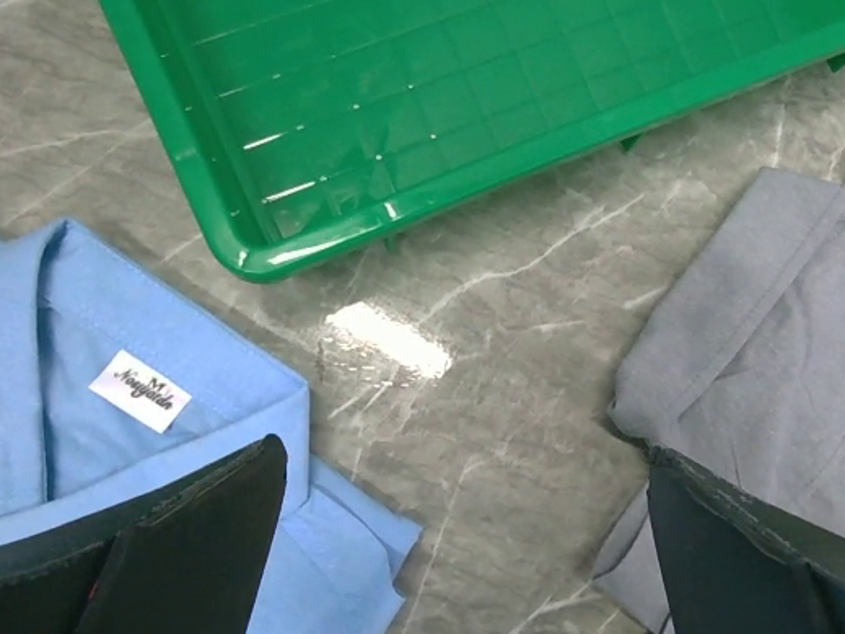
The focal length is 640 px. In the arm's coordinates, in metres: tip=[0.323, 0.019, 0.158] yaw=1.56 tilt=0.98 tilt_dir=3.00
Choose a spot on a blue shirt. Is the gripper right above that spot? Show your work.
Blue shirt: pixel (118, 395)
Going straight down, the gripper lands at: (417, 448)
Offset right in the picture ≈ -0.121 m
Offset up in the picture ≈ 0.020 m
Picture right, in the arm's axes = (cos(yaw), sin(yaw)) = (cos(1.56), sin(1.56)) = (0.011, 1.000)
Picture up, in the arm's axes = (-sin(yaw), cos(yaw)) = (-1.000, 0.011)
Move = offset right × picture right + offset up × picture up = -0.121 × (0.011, 1.000) + 0.020 × (-1.000, 0.011) = (-0.021, -0.121) m
Target = tip + move = (0.323, 0.019) + (-0.021, -0.121) = (0.302, -0.102) m
Distance to move = √((-0.021)² + (-0.121)²) = 0.123 m
Lined up (within 0.02 m)? 0.123 ≥ 0.02, so no
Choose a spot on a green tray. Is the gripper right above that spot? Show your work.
Green tray: pixel (459, 85)
Going straight down, the gripper lands at: (417, 448)
Offset right in the picture ≈ 0.015 m
Offset up in the picture ≈ 0.171 m
Picture right, in the arm's axes = (cos(yaw), sin(yaw)) = (cos(1.56), sin(1.56)) = (0.011, 1.000)
Picture up, in the arm's axes = (-sin(yaw), cos(yaw)) = (-1.000, 0.011)
Move = offset right × picture right + offset up × picture up = 0.015 × (0.011, 1.000) + 0.171 × (-1.000, 0.011) = (-0.171, 0.017) m
Target = tip + move = (0.323, 0.019) + (-0.171, 0.017) = (0.152, 0.036) m
Distance to move = √((-0.171)² + 0.017²) = 0.172 m
Lined up (within 0.02 m)? 0.172 ≥ 0.02, so no
